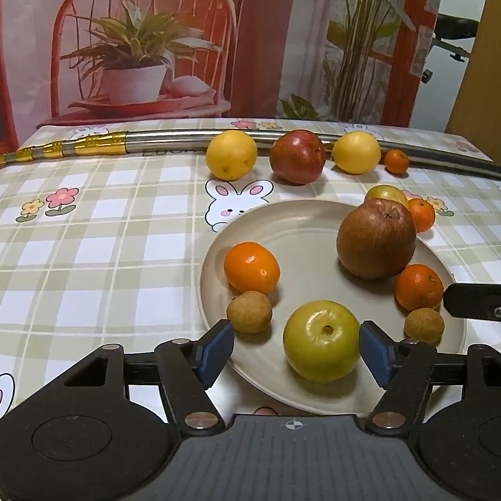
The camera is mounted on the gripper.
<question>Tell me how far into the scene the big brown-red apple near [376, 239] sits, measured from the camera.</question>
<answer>The estimated depth of the big brown-red apple near [376, 239] from the camera is 21.2 centimetres.</answer>
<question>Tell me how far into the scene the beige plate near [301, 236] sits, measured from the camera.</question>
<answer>The estimated depth of the beige plate near [301, 236] from the camera is 26.3 centimetres.</answer>
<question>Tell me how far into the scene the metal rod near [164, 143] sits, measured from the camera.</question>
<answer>The estimated depth of the metal rod near [164, 143] from the camera is 35.0 centimetres.</answer>
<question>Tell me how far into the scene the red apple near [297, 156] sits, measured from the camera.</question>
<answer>The estimated depth of the red apple near [297, 156] from the camera is 31.0 centimetres.</answer>
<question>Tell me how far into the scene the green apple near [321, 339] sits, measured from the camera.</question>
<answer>The estimated depth of the green apple near [321, 339] from the camera is 14.3 centimetres.</answer>
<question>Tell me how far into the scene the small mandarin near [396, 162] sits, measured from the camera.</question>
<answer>The estimated depth of the small mandarin near [396, 162] from the camera is 38.8 centimetres.</answer>
